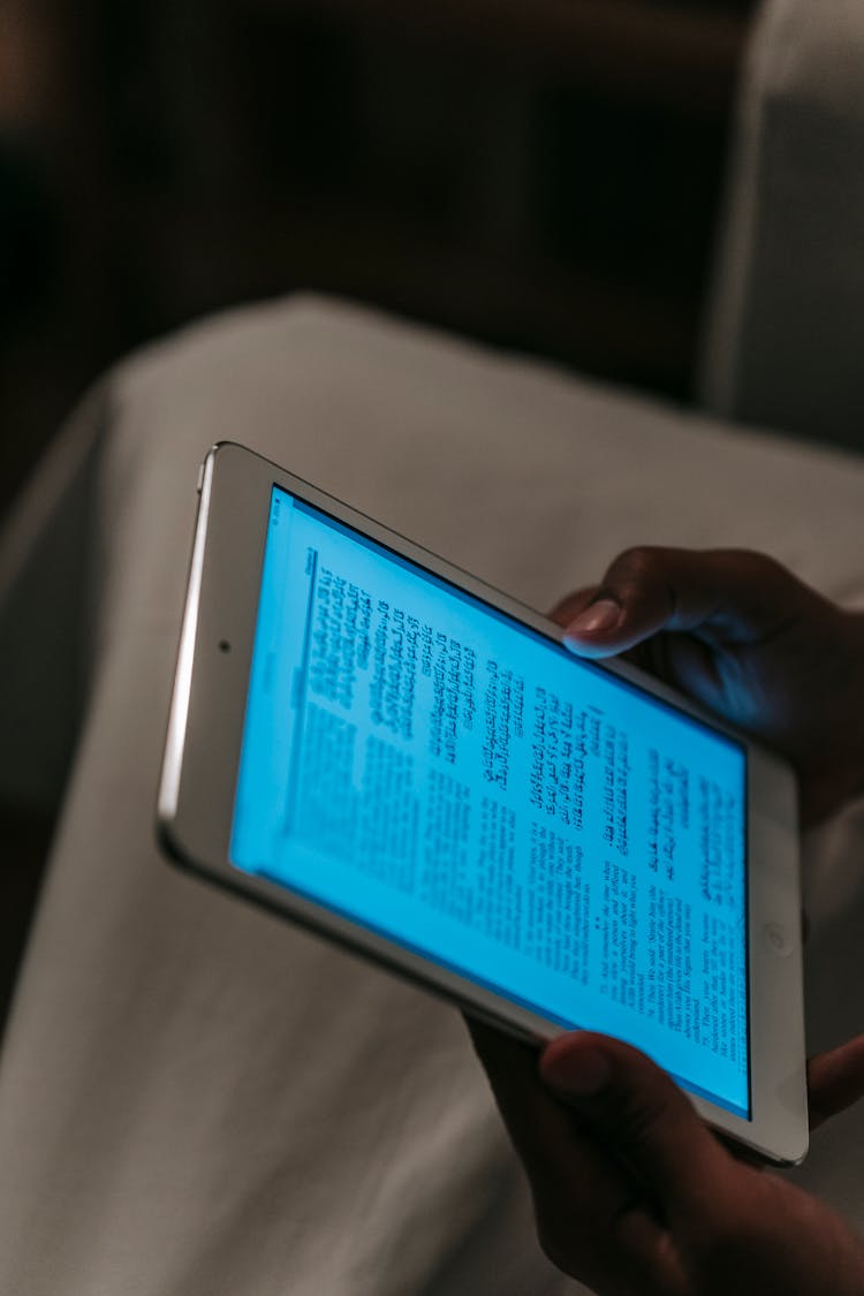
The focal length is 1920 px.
The distance from the camera to the tablet at <479, 801> is 49.1 cm.
Compared with the spot at pixel <418, 914>, the spot at pixel <513, 462> is farther from the lens by 19.1 cm.
Between the spot at pixel <857, 78> and the spot at pixel <609, 907>, the one more in the foreground is the spot at pixel <609, 907>.
The real-world distance between the tablet at <479, 801> and the spot at pixel <609, 907> is approximately 4.8 cm.
